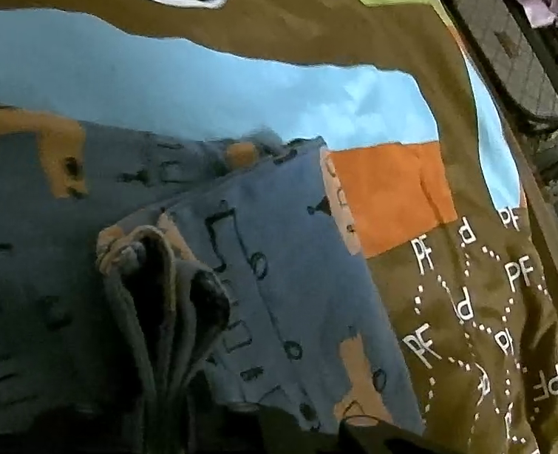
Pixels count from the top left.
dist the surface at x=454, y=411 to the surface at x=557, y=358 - 19.1 centimetres
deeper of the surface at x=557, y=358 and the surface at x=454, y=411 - the surface at x=557, y=358
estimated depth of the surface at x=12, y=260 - 15.5 centimetres
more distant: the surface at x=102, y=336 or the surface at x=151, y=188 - the surface at x=151, y=188
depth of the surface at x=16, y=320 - 15.1 centimetres
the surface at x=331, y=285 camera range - 23.0 centimetres
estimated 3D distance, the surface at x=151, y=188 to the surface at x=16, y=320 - 7.7 centimetres
